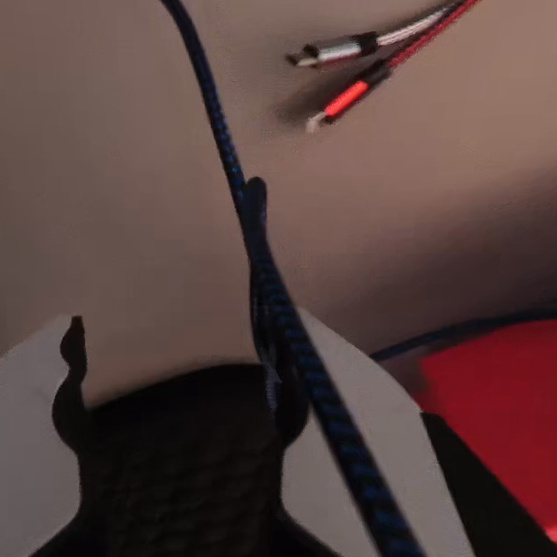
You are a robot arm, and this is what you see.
Estimate the distance between the camera and the silver plug at column 336, row 53. Give it in m. Answer: 0.172 meters
Is the surface at column 57, row 532 nearer to the camera than the surface at column 484, row 77, or the other way round? Answer: the surface at column 57, row 532
Please give distance of the silver plug at column 336, row 53 from the red plug at column 343, row 97. Give it in m. Answer: 0.013 meters
Find the depth of the red plug at column 343, row 97. Give it in m. Answer: 0.176 meters
Say the depth of the surface at column 195, row 237. Give it in m. Answer: 0.197 meters
How far away from the viewer does the surface at column 499, row 358 sit in m? Answer: 0.187 meters
